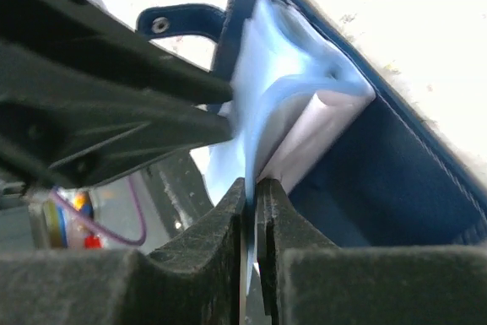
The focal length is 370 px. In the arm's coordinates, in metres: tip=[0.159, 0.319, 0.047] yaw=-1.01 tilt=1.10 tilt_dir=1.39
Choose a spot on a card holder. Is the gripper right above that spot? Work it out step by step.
Card holder: pixel (388, 193)
Going straight down, the gripper lands at: (312, 170)
Gap right in the picture ≈ 0.040 m
Gap up in the picture ≈ 0.001 m
Picture right, in the arm's axes = (cos(yaw), sin(yaw)) = (cos(-1.01), sin(-1.01)) = (0.532, -0.847)
Picture up, in the arm's axes = (-sin(yaw), cos(yaw)) = (0.847, 0.532)
Move = gap right × picture right + gap up × picture up = 0.040 × (0.532, -0.847) + 0.001 × (0.847, 0.532) = (0.022, -0.033) m
Goal = tip + move = (0.159, 0.319) + (0.022, -0.033) = (0.181, 0.286) m
Distance to move = √(0.022² + (-0.033)²) = 0.040 m
Lined up (within 0.02 m)? 0.040 ≥ 0.02, so no
